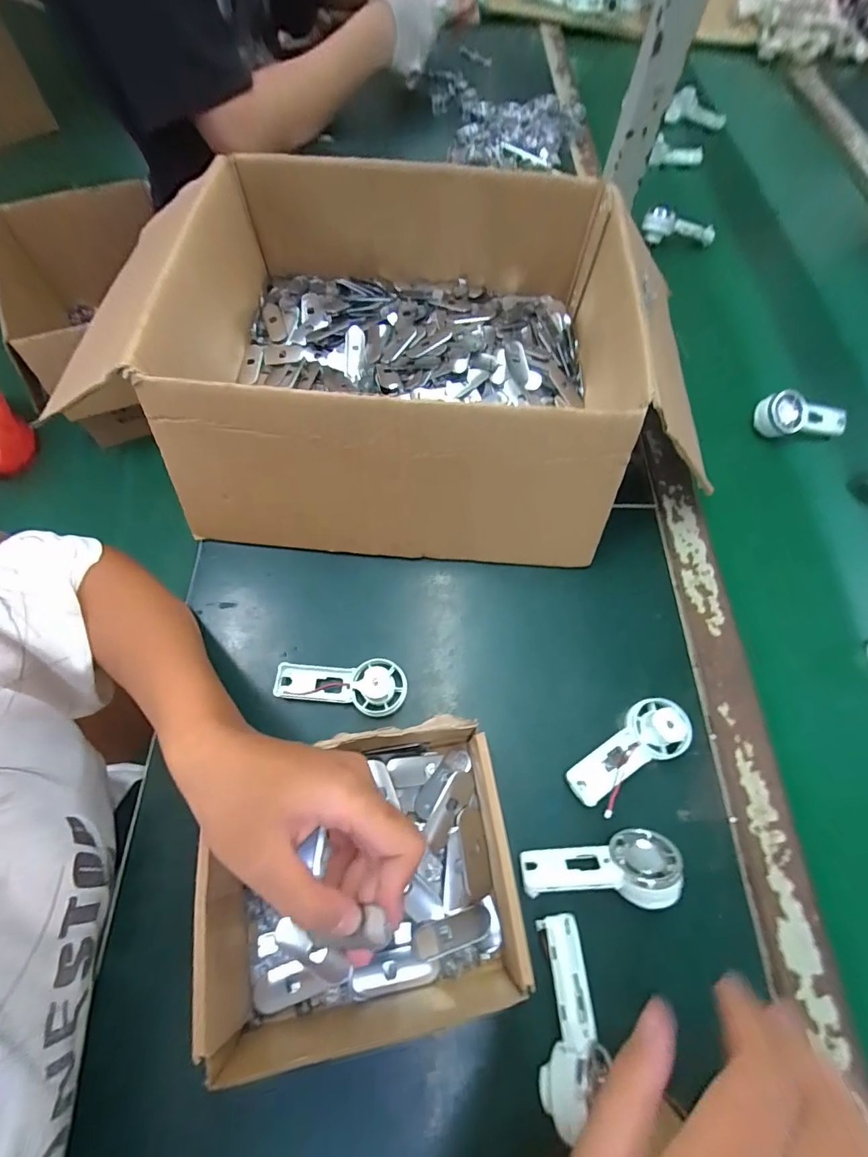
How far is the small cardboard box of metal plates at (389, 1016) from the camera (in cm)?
26.9
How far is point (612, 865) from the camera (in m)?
0.262
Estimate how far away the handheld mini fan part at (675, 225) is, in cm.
56.8
